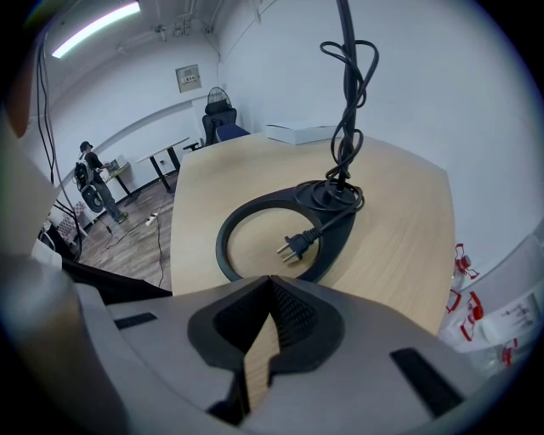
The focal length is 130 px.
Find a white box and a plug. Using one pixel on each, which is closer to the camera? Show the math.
White box: pixel (299, 132), depth: about 43.2 cm
Plug: pixel (297, 244), depth: about 13.3 cm
Depths: 13.3 < 43.2
Closer to the camera: plug
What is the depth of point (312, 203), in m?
0.174
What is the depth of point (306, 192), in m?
0.193
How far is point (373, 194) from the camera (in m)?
0.209
